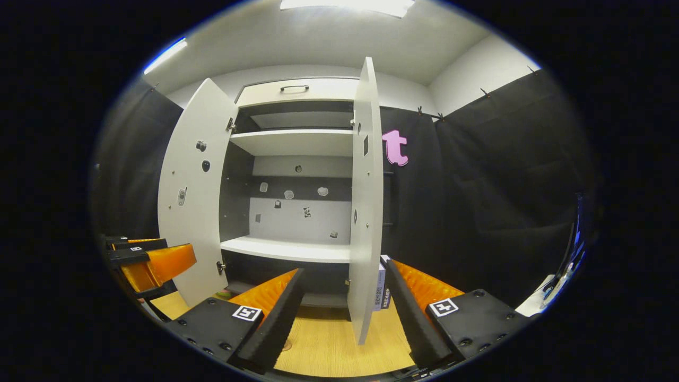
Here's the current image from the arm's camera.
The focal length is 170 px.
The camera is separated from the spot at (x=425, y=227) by 999 mm.
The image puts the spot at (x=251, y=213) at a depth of 759 mm.
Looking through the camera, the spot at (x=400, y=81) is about 1892 mm away.
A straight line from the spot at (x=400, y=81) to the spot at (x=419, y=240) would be 2454 mm long.
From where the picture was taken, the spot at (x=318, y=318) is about 528 mm away.
